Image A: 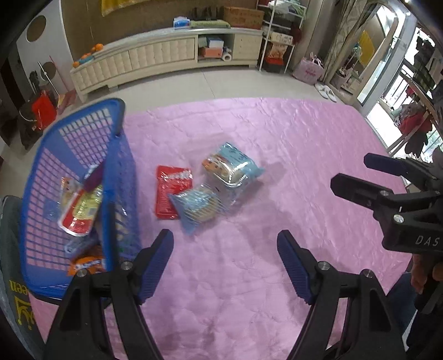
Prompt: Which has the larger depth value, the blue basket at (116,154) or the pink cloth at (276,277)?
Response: The pink cloth.

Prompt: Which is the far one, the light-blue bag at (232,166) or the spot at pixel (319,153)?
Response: The spot at pixel (319,153).

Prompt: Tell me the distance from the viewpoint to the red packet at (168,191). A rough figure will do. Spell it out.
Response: Twenty-five centimetres.

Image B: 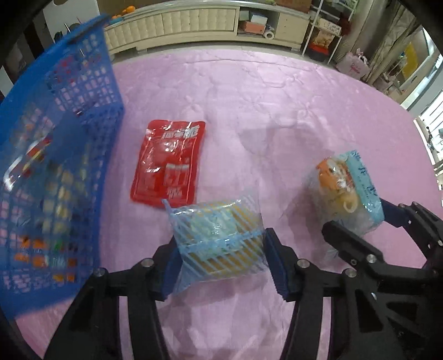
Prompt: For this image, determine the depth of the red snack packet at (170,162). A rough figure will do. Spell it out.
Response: Fourteen centimetres.

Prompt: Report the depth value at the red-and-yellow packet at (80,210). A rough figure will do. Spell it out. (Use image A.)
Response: Eighteen centimetres.

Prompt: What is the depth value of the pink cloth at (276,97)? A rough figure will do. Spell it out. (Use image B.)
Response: Nineteen centimetres.

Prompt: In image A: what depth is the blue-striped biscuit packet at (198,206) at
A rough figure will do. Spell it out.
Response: Twenty-three centimetres.

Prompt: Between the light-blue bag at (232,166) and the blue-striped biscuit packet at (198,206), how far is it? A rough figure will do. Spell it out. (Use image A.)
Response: Eight centimetres.

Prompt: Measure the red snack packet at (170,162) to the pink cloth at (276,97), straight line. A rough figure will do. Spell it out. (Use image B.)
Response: Fifteen centimetres.

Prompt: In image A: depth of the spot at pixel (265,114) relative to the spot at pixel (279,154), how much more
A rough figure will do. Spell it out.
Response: Five centimetres.

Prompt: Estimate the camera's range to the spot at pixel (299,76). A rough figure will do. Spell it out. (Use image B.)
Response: Twenty-one centimetres.

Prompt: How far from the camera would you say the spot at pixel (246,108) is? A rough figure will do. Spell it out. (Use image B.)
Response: Seventeen centimetres.

